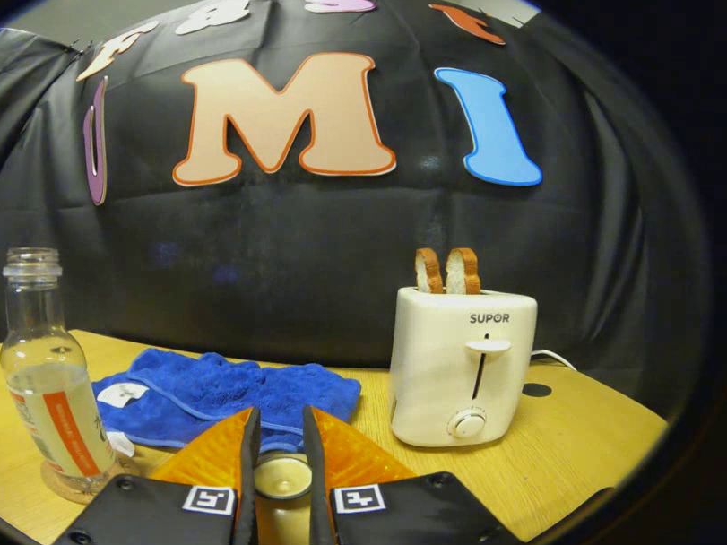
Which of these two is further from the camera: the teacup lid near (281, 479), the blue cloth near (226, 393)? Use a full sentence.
When the teacup lid near (281, 479) and the blue cloth near (226, 393) are compared by camera distance, the farther is the blue cloth.
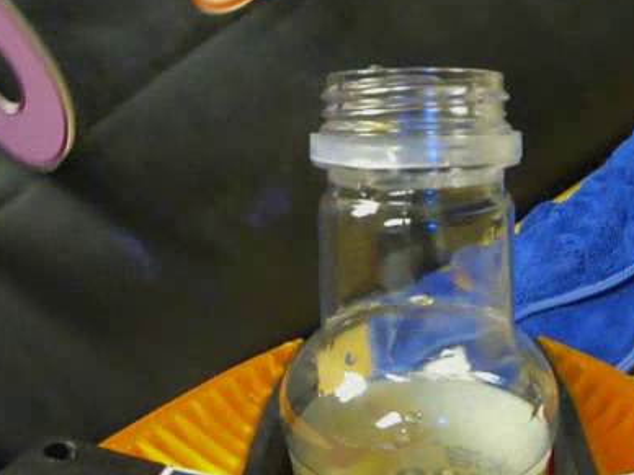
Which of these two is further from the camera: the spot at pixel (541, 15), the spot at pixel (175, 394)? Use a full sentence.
When the spot at pixel (541, 15) and the spot at pixel (175, 394) are compared by camera distance, the farther is the spot at pixel (175, 394).
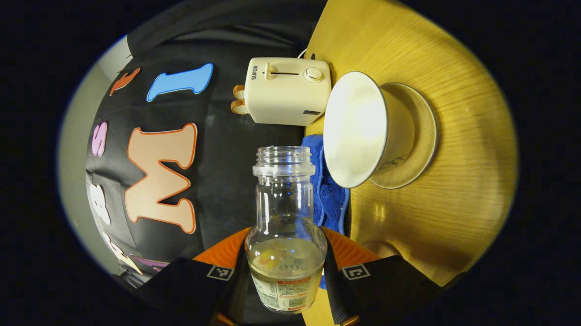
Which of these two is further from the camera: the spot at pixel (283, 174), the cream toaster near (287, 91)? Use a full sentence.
When the spot at pixel (283, 174) and the cream toaster near (287, 91) are compared by camera distance, the farther is the cream toaster near (287, 91).
